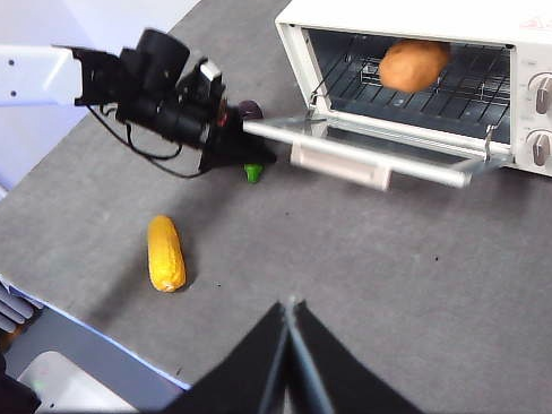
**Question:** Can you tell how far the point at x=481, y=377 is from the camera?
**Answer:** ~49.2 centimeters

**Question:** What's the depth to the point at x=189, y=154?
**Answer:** ~86.2 centimeters

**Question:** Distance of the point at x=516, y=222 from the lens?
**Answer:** ~58.5 centimeters

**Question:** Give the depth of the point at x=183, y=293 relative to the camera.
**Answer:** ~67.8 centimeters

